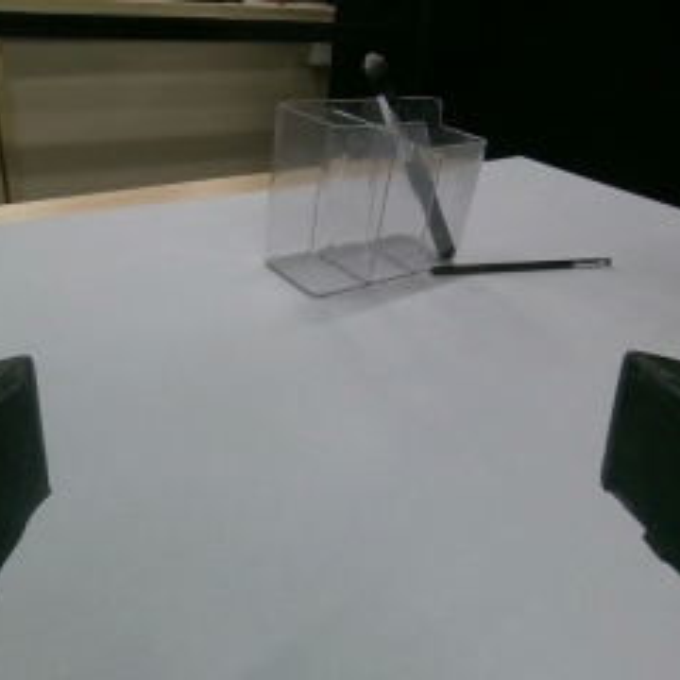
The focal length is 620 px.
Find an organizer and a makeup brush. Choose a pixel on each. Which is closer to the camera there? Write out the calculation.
Organizer: pixel (375, 179), depth ≈ 34.2 cm
Makeup brush: pixel (375, 63), depth ≈ 37.7 cm
Compare the depths: 34.2 < 37.7
Closer: organizer
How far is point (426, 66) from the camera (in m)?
1.370
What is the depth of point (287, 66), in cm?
168.3
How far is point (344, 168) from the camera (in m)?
0.327
